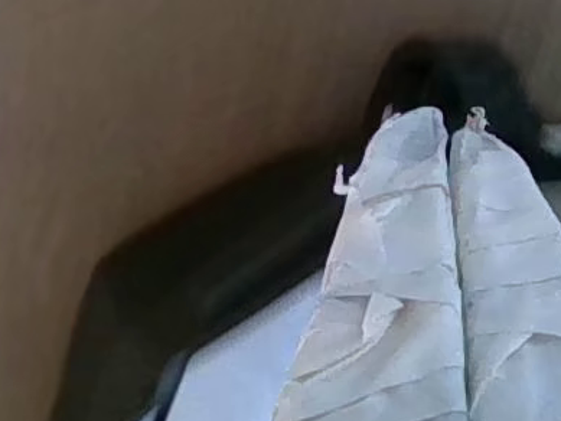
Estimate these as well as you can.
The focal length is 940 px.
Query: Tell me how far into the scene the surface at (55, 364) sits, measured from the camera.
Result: 72.1 cm
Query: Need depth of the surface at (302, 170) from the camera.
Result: 68.7 cm
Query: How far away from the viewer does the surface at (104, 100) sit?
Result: 62.5 cm
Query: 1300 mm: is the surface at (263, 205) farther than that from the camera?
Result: no
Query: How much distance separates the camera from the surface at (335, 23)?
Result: 65.1 cm
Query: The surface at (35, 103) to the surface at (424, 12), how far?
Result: 27.8 cm
